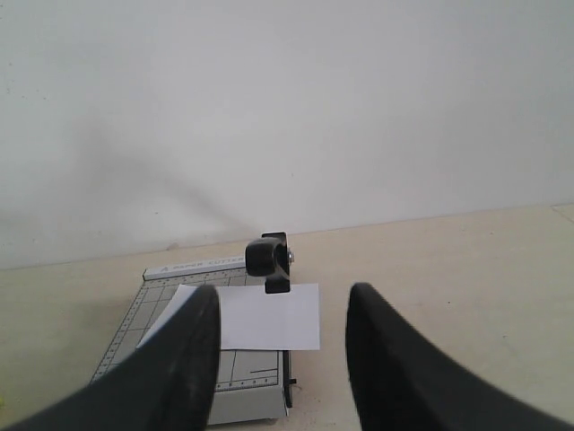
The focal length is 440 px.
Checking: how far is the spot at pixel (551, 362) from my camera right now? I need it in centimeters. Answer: The depth is 40.1 centimeters.
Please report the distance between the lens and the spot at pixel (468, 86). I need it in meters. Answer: Roughly 0.615 meters from the viewpoint.
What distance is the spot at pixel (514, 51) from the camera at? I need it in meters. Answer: Roughly 0.596 meters.
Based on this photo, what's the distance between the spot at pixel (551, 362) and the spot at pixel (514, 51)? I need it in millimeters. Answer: Around 399 millimeters.
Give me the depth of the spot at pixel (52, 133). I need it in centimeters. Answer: It's about 64.4 centimeters away.
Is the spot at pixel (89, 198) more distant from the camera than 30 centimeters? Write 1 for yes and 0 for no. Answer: 1
